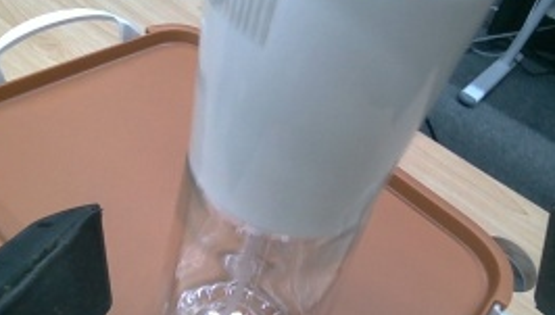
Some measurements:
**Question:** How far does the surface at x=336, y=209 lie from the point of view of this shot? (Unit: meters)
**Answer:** ~0.089 metres

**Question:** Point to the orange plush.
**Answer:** I can't tell, because I don't see any orange plush.

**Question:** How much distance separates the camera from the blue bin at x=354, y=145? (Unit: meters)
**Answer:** I can't find the blue bin in this picture.

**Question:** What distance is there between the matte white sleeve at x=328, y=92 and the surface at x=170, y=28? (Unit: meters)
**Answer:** ~0.253 metres

